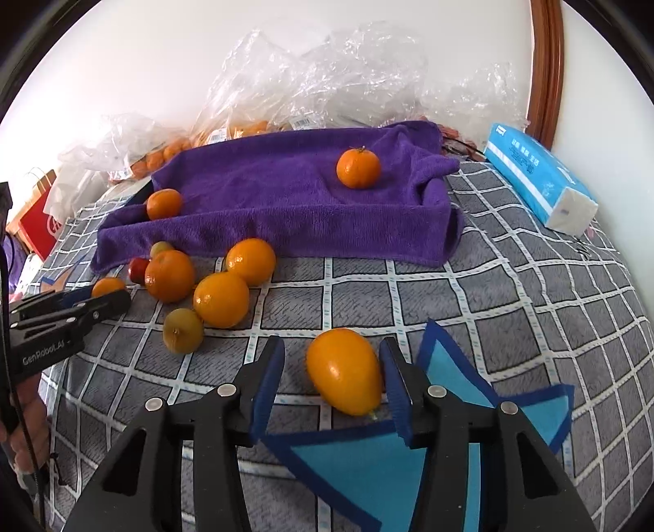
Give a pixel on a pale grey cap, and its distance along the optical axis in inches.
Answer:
I don't see a pale grey cap.
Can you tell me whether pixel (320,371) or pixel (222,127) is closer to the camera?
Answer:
pixel (320,371)
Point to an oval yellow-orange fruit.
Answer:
(346,370)
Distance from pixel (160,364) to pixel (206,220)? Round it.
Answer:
around 4 inches
